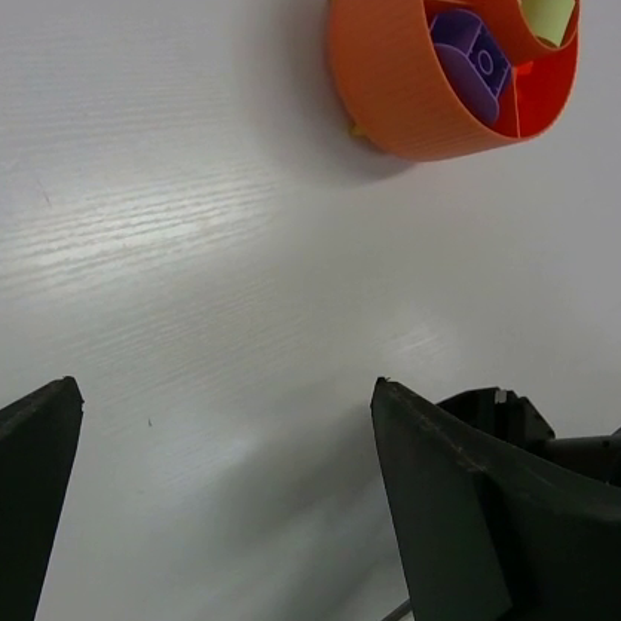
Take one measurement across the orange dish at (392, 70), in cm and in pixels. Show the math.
Actual size ~ 16.2 cm
Opposite edges: (327, 63), (577, 63)
Size in pixels = 577 - 327 = 250 px
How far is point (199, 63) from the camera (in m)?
0.333
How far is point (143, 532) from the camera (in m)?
0.320
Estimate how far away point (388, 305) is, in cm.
41.6
